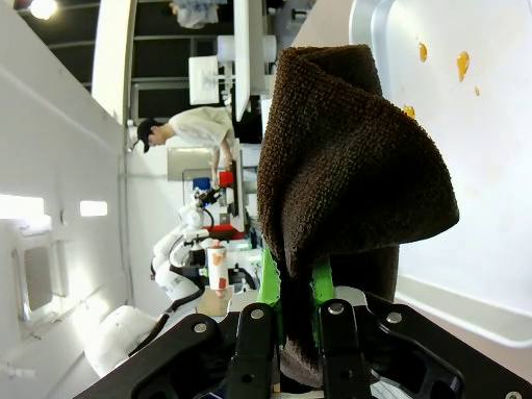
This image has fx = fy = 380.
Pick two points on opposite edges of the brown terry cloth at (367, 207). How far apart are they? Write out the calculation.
Actual size ≈ 6.5 cm
Edge pixels: (262, 223), (453, 195)
Size in pixels = sqrt((453 - 262)^2 + (223 - 195)^2) = 193 px
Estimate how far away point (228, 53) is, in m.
5.18
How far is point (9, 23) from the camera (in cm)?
219.8
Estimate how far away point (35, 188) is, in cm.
268.9
